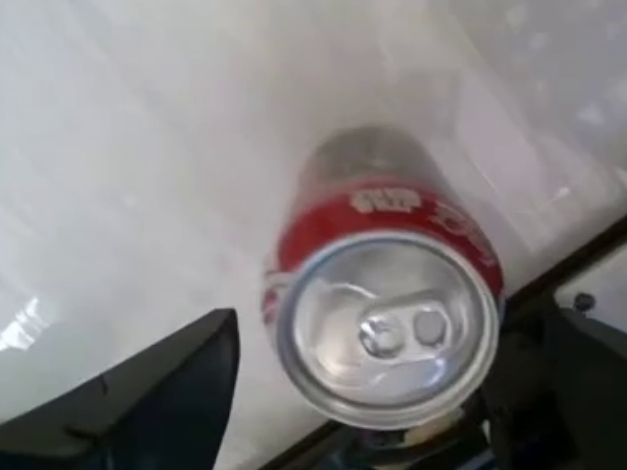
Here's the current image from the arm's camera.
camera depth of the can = 138 millimeters.
